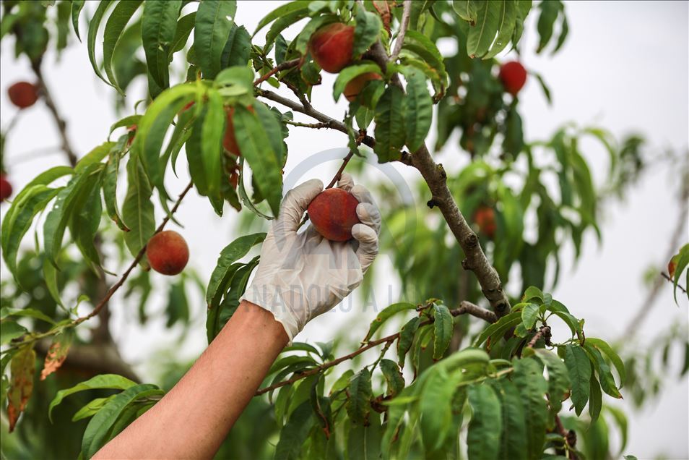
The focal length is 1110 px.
(1) i need the depth for the spot at pixel 323,202
[metres] Roughly is fine. Just the number.
Solution: 1.2
(2) Is the green leaf seen at 259,156 nearer the camera than the white latex glove is? Return a boolean.
Solution: True
(3) What's the depth to the ripe peach seen at 334,214? [metres] Roughly is fine. Just the number.
Solution: 1.2
(4) Which one is closer to the lens, the thick woody branch seen at 455,214 or the leaf with brown spot seen at 20,383, in this image?
Solution: thick woody branch
(5) Distance from camera to the thin twig seen at 370,344: does it exceed 0.6m? Return a boolean.
Solution: True
(6) What distance is the spot at pixel 334,286 from the camera at? [metres] Roughly is fine. Just the number.
Solution: 1.3
(7) How far from the camera would you say the spot at pixel 274,273 is? [metres] Roughly is fine. Just the number.
Solution: 1.2
